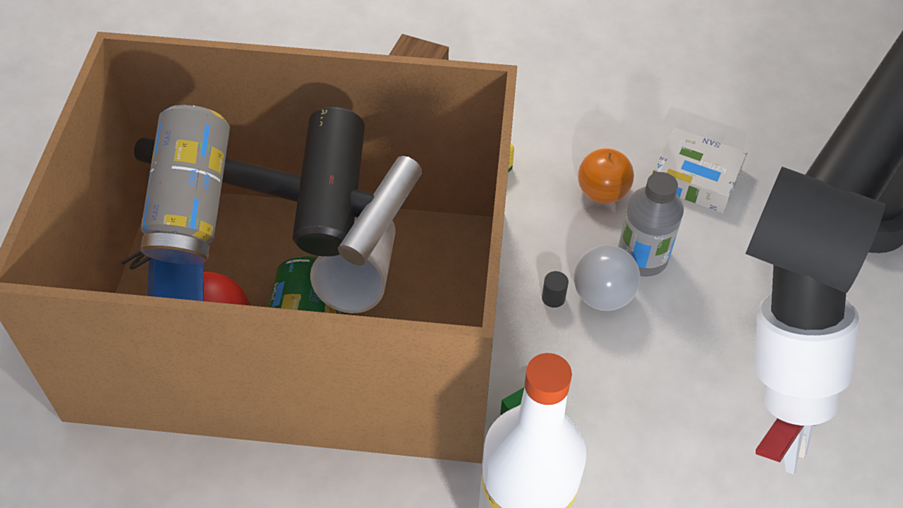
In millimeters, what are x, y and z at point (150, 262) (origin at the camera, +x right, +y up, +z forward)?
(-277, -8, 960)

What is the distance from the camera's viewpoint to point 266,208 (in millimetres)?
1142

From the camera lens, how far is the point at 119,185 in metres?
1.057

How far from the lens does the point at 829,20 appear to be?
1346 mm

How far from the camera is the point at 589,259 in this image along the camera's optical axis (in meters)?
1.038

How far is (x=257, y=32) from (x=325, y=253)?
485 mm

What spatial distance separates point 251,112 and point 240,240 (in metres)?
0.148

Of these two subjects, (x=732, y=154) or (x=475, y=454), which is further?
(x=732, y=154)

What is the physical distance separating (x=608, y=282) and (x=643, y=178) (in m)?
0.204

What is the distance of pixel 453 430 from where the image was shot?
0.922 metres

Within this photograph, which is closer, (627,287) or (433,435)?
(433,435)

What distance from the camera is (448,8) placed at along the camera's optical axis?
1.348 metres

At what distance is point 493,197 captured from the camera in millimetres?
1114

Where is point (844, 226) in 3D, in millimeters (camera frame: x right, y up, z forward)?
(271, 19, 718)

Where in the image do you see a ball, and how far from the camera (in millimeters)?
(607, 277), 1023 millimeters

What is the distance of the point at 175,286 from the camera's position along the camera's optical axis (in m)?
0.933

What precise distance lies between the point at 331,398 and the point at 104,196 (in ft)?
1.058

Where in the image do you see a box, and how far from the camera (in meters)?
[701, 168], 1.151 meters

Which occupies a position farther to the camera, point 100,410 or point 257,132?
point 257,132
